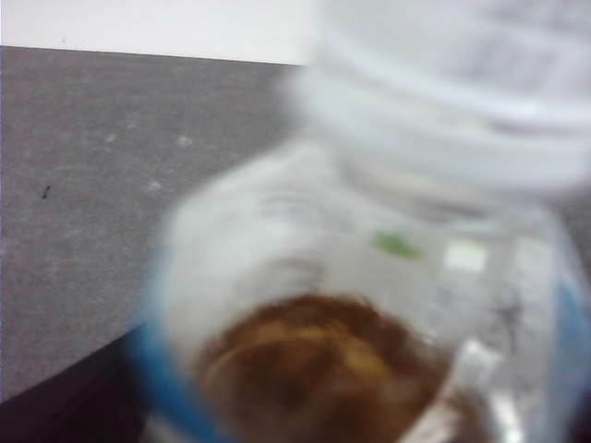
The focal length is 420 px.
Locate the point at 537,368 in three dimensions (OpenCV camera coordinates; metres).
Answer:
(0.142, 0.089, 0.255)

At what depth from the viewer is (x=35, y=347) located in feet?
0.755

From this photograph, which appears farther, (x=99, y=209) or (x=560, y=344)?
(x=99, y=209)

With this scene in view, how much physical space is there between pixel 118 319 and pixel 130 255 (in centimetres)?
5.3

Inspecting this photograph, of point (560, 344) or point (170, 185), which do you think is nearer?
point (560, 344)

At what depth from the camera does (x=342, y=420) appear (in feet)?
0.520

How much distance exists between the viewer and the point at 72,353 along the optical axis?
23.0cm

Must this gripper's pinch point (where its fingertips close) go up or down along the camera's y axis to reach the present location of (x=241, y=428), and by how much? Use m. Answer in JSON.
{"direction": "down", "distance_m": 0.050}

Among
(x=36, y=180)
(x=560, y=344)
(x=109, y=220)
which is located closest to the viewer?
(x=560, y=344)

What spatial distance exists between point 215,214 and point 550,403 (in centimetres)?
28.7

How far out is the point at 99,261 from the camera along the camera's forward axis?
0.280 meters

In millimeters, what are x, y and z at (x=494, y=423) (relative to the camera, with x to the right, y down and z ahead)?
(40, 42, 88)

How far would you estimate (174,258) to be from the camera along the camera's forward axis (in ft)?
0.972

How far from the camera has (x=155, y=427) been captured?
17.7 centimetres

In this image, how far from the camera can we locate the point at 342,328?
0.211 metres

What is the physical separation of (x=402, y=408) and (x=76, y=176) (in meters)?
0.308

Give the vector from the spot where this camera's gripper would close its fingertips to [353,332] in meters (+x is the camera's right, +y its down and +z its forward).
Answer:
(0.024, 0.025, 0.084)

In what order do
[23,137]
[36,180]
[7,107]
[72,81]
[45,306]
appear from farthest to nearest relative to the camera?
[72,81] → [7,107] → [23,137] → [36,180] → [45,306]

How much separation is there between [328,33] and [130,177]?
317 millimetres

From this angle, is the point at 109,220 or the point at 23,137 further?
the point at 23,137

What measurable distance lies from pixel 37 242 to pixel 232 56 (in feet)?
1.134

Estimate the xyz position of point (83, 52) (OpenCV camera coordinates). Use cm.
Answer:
(-27.0, -21.0, 52.0)

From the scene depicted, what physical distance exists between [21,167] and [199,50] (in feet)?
0.876

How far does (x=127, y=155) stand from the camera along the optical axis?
0.375m

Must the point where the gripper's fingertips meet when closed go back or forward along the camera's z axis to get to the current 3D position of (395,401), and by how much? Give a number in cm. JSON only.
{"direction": "forward", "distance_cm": 4.3}

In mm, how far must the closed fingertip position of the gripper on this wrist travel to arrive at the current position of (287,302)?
112

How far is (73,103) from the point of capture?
0.432m
